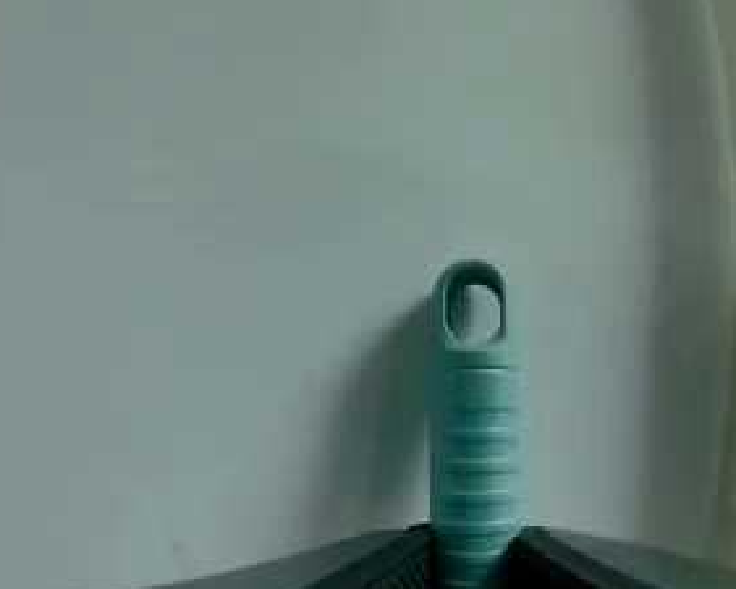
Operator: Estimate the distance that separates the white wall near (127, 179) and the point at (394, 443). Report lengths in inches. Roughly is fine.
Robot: roughly 4 in
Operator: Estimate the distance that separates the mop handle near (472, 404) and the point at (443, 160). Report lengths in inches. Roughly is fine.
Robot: roughly 3 in
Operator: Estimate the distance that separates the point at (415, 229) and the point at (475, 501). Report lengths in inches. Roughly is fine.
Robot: roughly 3 in
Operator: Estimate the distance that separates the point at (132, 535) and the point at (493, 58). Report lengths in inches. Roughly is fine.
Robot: roughly 8 in
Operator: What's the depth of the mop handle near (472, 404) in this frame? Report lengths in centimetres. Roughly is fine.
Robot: roughly 10 cm
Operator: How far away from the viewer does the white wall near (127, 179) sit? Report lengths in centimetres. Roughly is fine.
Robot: roughly 12 cm
